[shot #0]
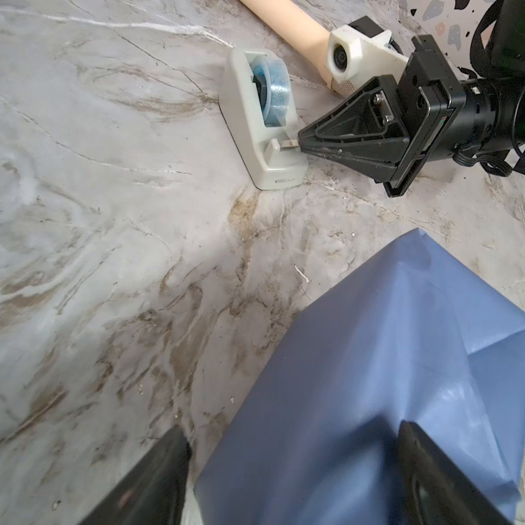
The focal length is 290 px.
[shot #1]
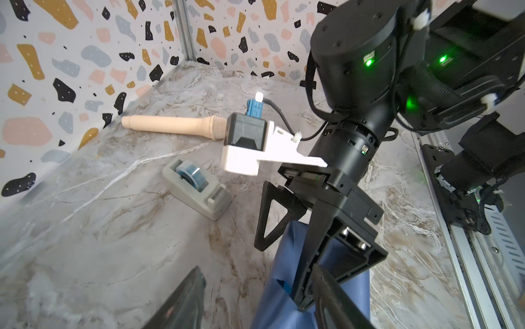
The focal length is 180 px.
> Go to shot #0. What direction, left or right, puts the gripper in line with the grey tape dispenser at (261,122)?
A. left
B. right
A
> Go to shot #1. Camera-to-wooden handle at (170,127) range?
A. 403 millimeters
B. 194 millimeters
A
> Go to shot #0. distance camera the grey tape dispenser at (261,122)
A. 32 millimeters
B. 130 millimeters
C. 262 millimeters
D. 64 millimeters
C
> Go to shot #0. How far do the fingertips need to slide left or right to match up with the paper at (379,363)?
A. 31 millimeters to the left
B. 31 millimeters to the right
B
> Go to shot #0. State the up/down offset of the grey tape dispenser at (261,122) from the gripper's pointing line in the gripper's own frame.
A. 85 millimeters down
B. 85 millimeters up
B
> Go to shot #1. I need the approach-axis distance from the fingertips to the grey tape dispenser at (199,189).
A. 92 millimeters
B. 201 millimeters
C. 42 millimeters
B
